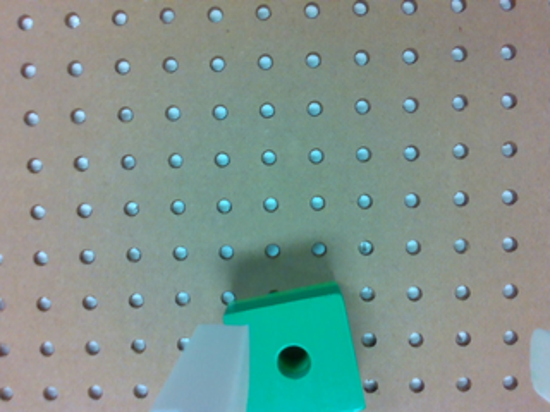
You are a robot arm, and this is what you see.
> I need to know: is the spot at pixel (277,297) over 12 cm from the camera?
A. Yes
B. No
A
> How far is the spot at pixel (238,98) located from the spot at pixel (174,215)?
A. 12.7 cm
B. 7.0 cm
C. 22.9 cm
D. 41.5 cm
B
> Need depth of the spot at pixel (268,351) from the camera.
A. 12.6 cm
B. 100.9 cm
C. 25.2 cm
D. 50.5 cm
C
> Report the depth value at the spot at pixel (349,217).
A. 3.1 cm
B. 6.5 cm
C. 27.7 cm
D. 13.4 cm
C
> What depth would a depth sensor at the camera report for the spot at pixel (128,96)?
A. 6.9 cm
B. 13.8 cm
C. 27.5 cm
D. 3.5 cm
C
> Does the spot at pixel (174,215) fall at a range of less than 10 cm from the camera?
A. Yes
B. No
B
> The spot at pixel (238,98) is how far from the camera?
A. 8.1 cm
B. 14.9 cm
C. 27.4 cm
C
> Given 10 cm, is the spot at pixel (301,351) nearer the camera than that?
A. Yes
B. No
B
